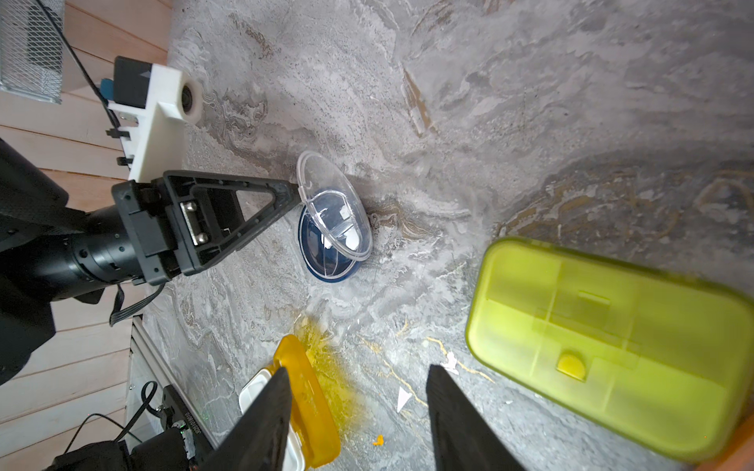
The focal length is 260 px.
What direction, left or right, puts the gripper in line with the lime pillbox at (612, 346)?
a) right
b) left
a
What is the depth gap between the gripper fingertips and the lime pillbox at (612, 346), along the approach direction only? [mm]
21 mm
